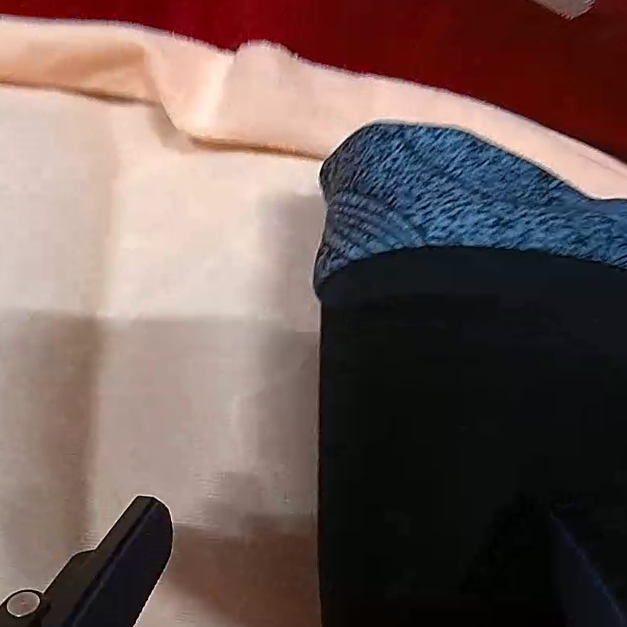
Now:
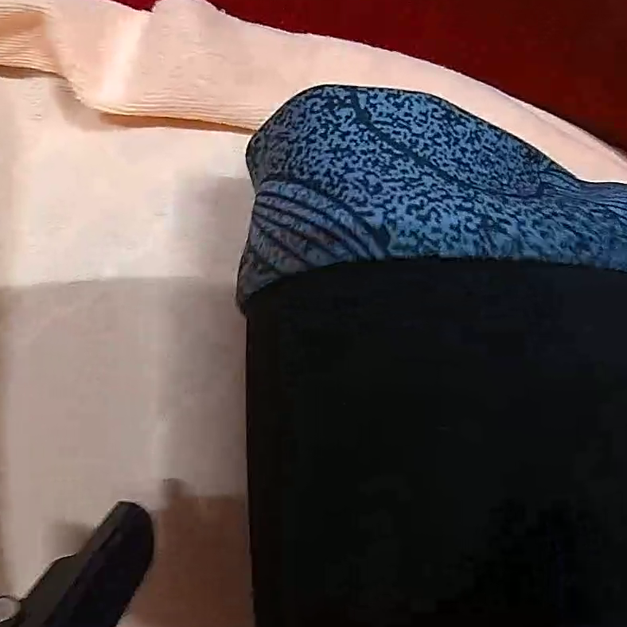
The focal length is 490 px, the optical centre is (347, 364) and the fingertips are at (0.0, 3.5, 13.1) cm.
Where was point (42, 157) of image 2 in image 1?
[139, 178]
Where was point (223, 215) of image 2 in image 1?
[299, 229]
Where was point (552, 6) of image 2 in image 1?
[571, 49]
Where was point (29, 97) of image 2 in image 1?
[128, 122]
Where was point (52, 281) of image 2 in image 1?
[145, 295]
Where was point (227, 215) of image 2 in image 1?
[303, 229]
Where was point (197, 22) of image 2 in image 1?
[276, 65]
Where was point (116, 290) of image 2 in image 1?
[203, 304]
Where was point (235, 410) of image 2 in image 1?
[305, 408]
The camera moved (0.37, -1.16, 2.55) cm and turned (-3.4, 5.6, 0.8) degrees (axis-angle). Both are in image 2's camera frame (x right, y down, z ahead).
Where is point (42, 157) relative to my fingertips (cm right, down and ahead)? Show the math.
In image 1: (139, 178)
Lens distortion: too large to triangulate
Depth by eye ~ 13.0 cm
Right of the camera ~ -10.2 cm
Down from the camera ~ -6.9 cm
From the fingertips = (right, down, depth) - fingertips = (-10.2, -6.9, 13.0) - (0.0, 3.5, 13.1) = (-10.2, -10.4, -0.1) cm
Would closing now pinch that exact spot? no
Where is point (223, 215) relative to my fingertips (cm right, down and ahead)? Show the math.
In image 1: (299, 229)
Lens distortion: too large to triangulate
Depth by eye ~ 14.6 cm
Right of the camera ~ -3.9 cm
Down from the camera ~ -4.7 cm
From the fingertips = (right, down, depth) - fingertips = (-3.9, -4.7, 14.6) - (0.0, 3.5, 13.1) = (-3.9, -8.2, 1.5) cm
Would closing now pinch that exact spot? no
